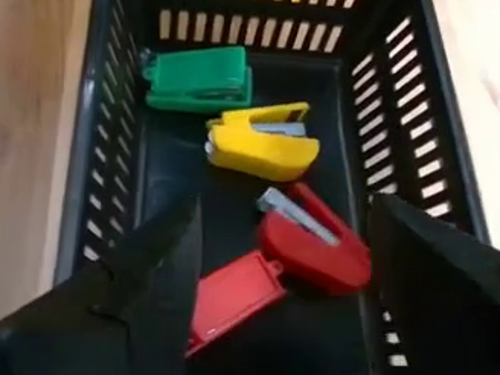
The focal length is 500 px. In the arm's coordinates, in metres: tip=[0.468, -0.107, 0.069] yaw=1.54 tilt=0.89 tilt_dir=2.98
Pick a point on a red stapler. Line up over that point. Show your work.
Red stapler: at (316, 240)
Spot straight below the gripper: (253, 269)
Offset right in the picture ≈ 0.021 m
Offset up in the picture ≈ 0.012 m
Picture right, in the arm's axes = (cos(yaw), sin(yaw)) = (cos(1.54), sin(1.54)) = (0.031, 1.000)
Picture up, in the arm's axes = (-sin(yaw), cos(yaw)) = (-1.000, 0.031)
Move = offset right × picture right + offset up × picture up = 0.021 × (0.031, 1.000) + 0.012 × (-1.000, 0.031) = (-0.011, 0.021) m
Target = tip + move = (0.468, -0.107) + (-0.011, 0.021) = (0.457, -0.086) m
Length of the move = √((-0.011)² + 0.021²) = 0.024 m
Lined up before moving (within 0.02 m)? 0.024 ≥ 0.02, so no
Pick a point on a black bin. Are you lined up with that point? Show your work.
Black bin: at (397, 83)
Spot straight below the gripper: (253, 269)
Offset right in the picture ≈ 0.050 m
Offset up in the picture ≈ 0.066 m
Picture right, in the arm's axes = (cos(yaw), sin(yaw)) = (cos(1.54), sin(1.54)) = (0.031, 1.000)
Picture up, in the arm's axes = (-sin(yaw), cos(yaw)) = (-1.000, 0.031)
Move = offset right × picture right + offset up × picture up = 0.050 × (0.031, 1.000) + 0.066 × (-1.000, 0.031) = (-0.064, 0.052) m
Target = tip + move = (0.468, -0.107) + (-0.064, 0.052) = (0.404, -0.055) m
Length of the move = √((-0.064)² + 0.052²) = 0.082 m
Lined up (within 0.02 m)? 0.082 ≥ 0.02, so no
